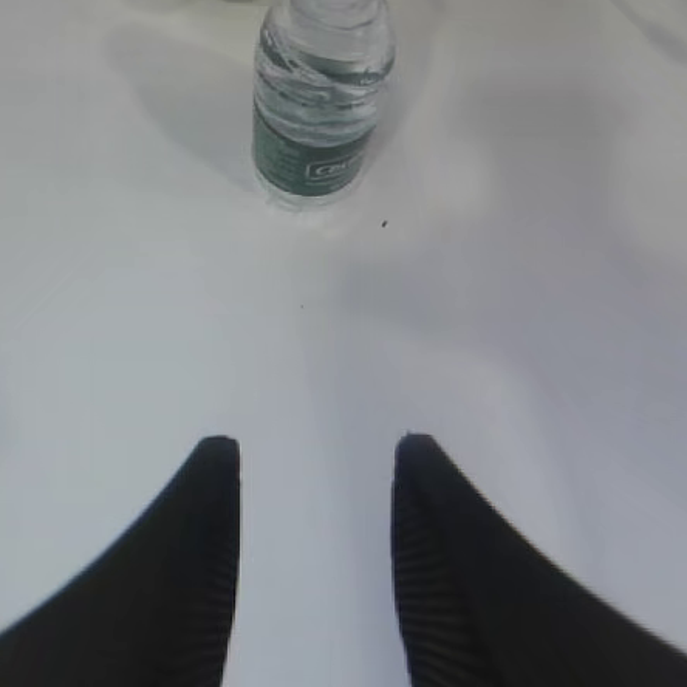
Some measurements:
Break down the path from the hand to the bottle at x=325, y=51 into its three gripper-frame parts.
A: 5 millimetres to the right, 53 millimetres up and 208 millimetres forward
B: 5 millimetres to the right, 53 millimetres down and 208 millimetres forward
A
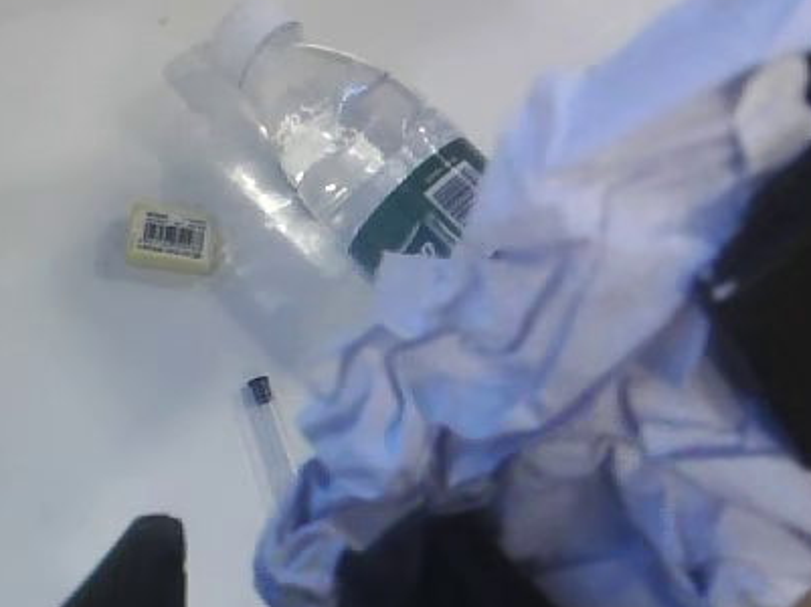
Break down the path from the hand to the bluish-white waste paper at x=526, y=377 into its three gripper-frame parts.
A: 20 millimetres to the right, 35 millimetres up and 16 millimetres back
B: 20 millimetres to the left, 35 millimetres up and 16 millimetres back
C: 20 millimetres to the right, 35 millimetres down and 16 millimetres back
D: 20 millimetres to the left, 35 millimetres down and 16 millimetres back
A
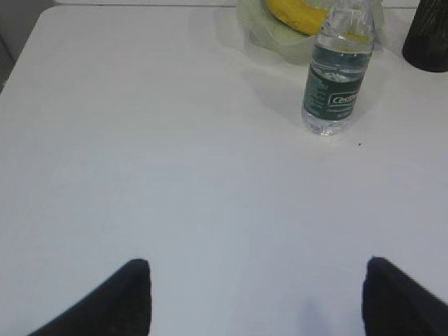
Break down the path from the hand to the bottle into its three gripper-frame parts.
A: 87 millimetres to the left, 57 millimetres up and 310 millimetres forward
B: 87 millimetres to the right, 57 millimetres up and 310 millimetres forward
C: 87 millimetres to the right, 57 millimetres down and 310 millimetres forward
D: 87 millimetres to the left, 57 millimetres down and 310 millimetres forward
B
